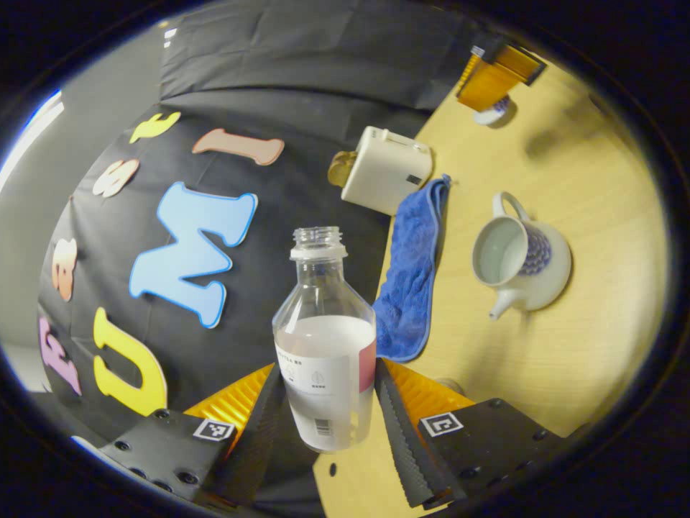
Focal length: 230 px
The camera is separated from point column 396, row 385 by 10 centimetres.
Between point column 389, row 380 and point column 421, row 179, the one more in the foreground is point column 389, row 380.
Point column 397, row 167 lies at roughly 46 centimetres from the camera.
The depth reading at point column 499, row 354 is 17 centimetres.
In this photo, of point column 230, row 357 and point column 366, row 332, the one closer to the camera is point column 366, row 332.
